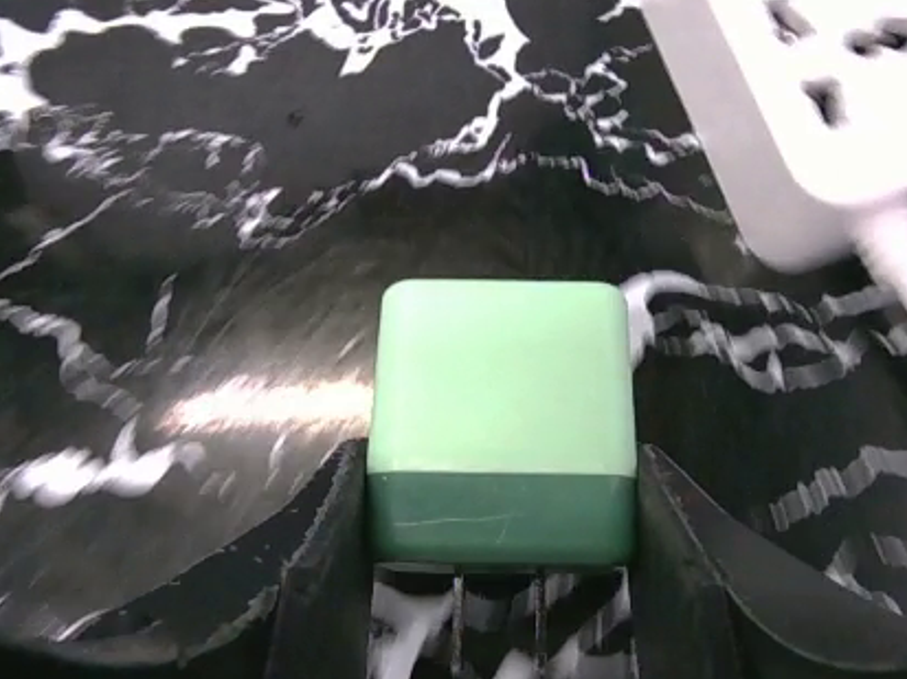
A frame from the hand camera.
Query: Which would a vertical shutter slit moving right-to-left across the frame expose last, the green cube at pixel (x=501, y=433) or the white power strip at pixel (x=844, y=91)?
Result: the green cube
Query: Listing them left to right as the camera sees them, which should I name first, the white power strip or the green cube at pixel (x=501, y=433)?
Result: the green cube
